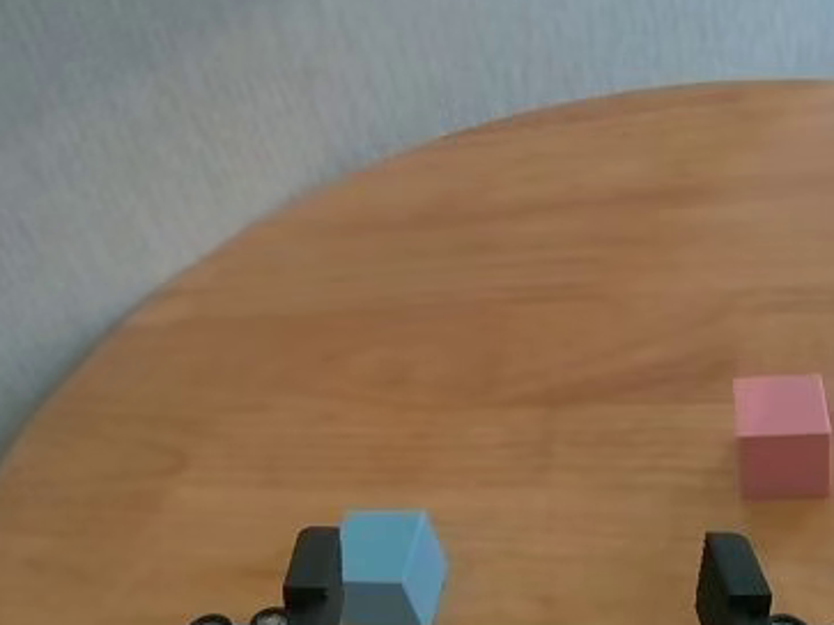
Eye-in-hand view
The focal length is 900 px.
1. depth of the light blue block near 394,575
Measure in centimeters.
Somewhere near 29.0 cm.
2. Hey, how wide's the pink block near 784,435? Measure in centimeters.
roughly 3.0 cm
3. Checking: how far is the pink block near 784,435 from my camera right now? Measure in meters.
That's 0.297 m.
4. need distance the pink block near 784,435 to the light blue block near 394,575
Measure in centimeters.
Approximately 13.6 cm.
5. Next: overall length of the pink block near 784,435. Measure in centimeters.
About 4.2 cm, I think.
